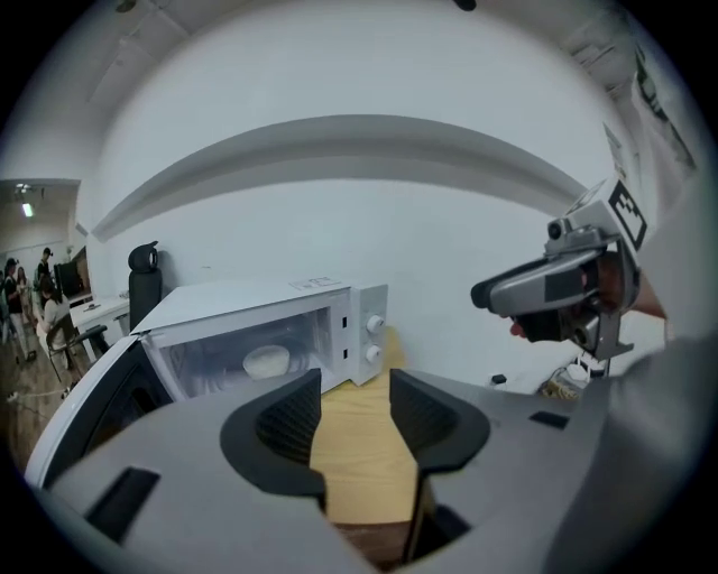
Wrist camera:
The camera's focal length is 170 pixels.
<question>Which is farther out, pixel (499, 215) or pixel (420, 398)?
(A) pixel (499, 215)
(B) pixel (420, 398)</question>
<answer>(A) pixel (499, 215)</answer>
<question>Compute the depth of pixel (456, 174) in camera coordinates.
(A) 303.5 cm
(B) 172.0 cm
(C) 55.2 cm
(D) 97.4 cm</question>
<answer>(C) 55.2 cm</answer>
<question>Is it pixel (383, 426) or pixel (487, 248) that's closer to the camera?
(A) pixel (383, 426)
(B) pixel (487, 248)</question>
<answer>(A) pixel (383, 426)</answer>
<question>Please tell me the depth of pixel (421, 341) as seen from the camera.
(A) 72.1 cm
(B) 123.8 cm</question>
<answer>(A) 72.1 cm</answer>
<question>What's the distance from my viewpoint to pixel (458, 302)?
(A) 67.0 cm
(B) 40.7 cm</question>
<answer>(A) 67.0 cm</answer>
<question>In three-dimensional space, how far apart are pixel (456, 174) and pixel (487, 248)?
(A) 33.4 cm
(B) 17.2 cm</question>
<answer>(A) 33.4 cm</answer>
